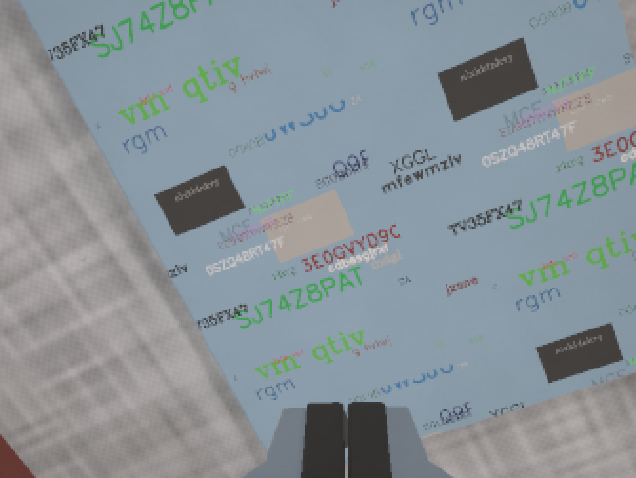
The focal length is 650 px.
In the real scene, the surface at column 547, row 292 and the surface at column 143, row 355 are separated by 137 millimetres, point to point.
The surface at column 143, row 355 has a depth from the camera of 230 millimetres.
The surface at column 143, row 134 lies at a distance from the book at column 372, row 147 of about 65 millimetres.
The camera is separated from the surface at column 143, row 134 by 191 millimetres.
